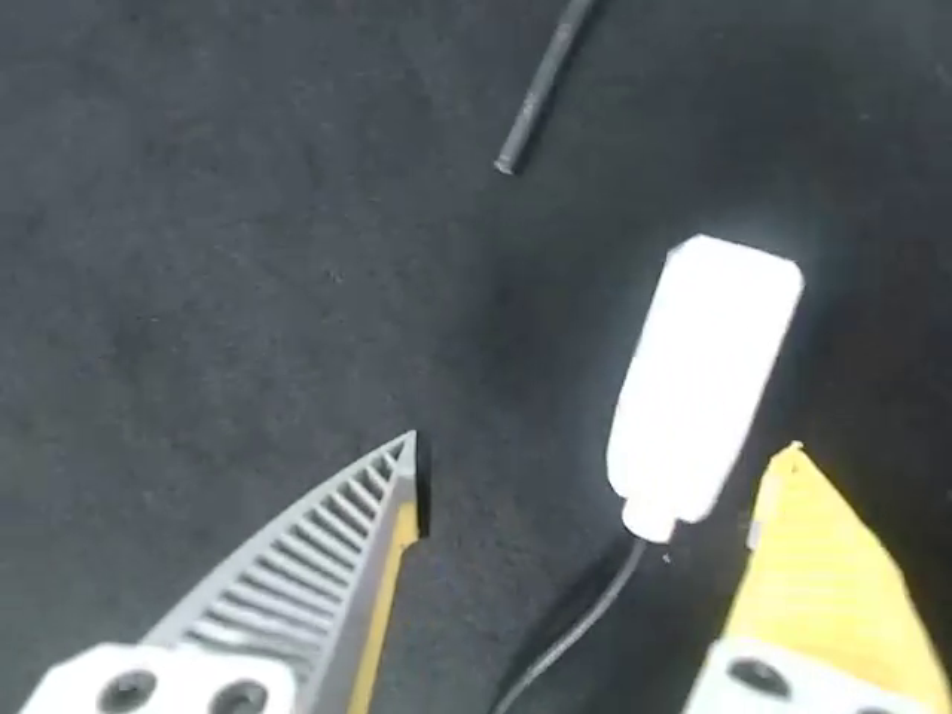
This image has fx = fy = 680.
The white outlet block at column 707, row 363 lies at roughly 11.6cm from the camera.
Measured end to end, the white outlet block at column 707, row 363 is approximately 5.8cm.
